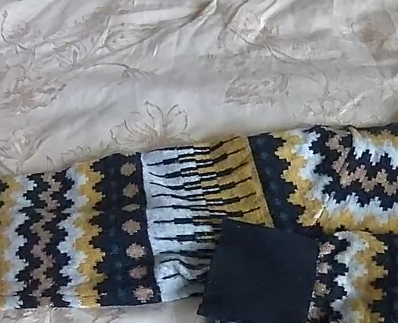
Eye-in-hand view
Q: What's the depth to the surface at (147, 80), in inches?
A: 17.2 in.
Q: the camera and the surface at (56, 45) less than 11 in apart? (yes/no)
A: No.
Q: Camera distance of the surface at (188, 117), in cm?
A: 39.0 cm.
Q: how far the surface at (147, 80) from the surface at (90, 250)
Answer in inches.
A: 7.4 in.
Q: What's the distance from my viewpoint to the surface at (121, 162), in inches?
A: 14.0 in.
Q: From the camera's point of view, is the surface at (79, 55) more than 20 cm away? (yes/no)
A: Yes.
